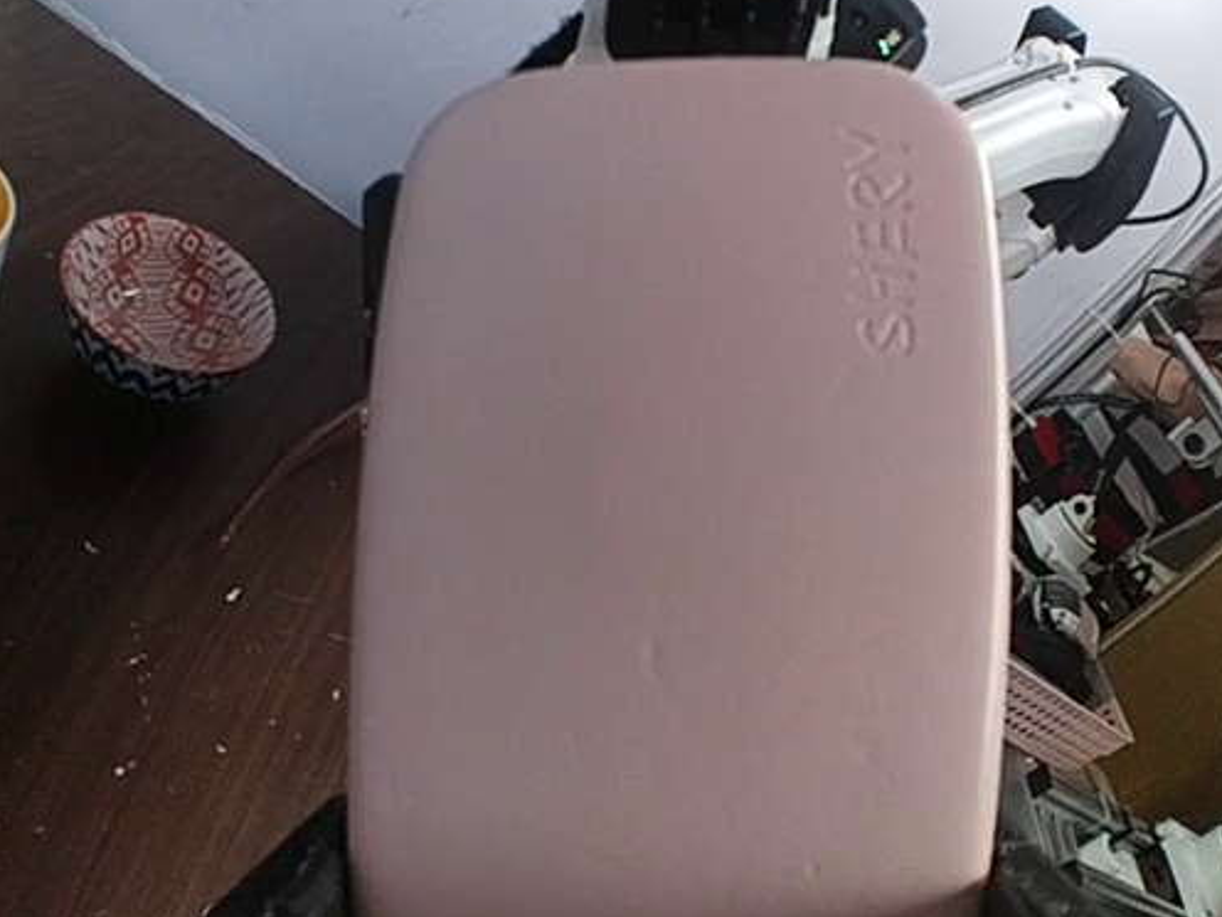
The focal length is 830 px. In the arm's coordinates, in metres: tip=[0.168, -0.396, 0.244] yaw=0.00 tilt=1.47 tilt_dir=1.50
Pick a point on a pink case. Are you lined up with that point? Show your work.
Pink case: pixel (681, 607)
Where the gripper would land if lowered vertically: (653, 851)
Gap right in the picture ≈ -0.022 m (measured in the arm's xy plane; from this camera angle, the point appears right of the landing spot)
Gap up in the picture ≈ 0.005 m
Picture right, in the arm's axes = (cos(yaw), sin(yaw)) = (cos(0.00), sin(0.00)) = (1.000, 0.000)
Picture up, in the arm's axes = (-sin(yaw), cos(yaw)) = (0.000, 1.000)
Move = gap right × picture right + gap up × picture up = -0.022 × (1.000, 0.000) + 0.005 × (0.000, 1.000) = (-0.022, 0.005) m
Goal = tip + move = (0.168, -0.396) + (-0.022, 0.005) = (0.146, -0.391) m
Distance to move = √((-0.022)² + 0.005²) = 0.023 m
Lined up (within 0.02 m)? 0.023 ≥ 0.02, so no
